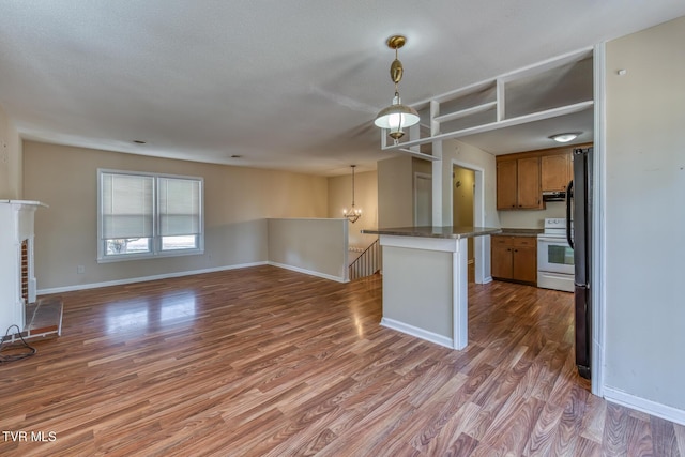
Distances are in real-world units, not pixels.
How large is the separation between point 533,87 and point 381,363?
114 inches

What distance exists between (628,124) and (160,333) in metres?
4.48

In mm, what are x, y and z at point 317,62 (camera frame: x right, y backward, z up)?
(-197, -2311, 1299)

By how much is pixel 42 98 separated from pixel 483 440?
473 centimetres

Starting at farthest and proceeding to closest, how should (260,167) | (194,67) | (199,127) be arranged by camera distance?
(260,167) > (199,127) > (194,67)

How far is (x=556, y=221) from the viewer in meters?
4.92

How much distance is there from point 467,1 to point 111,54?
2.44m

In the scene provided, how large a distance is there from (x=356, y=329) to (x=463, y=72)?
273 centimetres

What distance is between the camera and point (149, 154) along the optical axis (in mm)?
5664

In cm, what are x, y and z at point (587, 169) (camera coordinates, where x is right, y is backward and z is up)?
(182, -219, 44)

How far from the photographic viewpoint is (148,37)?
1.97 metres

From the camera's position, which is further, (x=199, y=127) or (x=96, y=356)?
(x=199, y=127)

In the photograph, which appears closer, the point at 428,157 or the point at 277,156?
the point at 428,157

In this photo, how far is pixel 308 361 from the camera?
260 cm

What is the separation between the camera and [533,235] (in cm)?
503

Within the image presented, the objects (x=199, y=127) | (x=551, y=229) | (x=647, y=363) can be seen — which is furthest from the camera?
(x=551, y=229)

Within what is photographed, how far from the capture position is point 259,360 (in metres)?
2.62

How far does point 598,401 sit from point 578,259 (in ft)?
3.22

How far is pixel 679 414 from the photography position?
183 cm

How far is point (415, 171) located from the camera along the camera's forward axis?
5.59 m

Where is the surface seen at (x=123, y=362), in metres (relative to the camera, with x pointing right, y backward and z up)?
(-1.92, -2.59, -1.17)

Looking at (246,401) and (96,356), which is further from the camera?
(96,356)

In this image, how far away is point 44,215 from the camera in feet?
15.8
